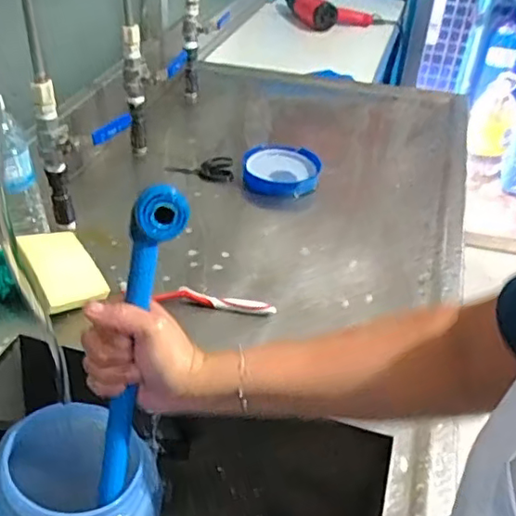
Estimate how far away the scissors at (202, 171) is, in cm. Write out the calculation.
Edge pixels: (166, 169), (233, 169)
Real span across the line of sight: about 10.7 cm
Span in the image = 233 - 166 = 67 px
Focal length: about 590 px
Depth = focal length * real span / span in the image = 590 * 10.7 / 67 = 94.2 cm
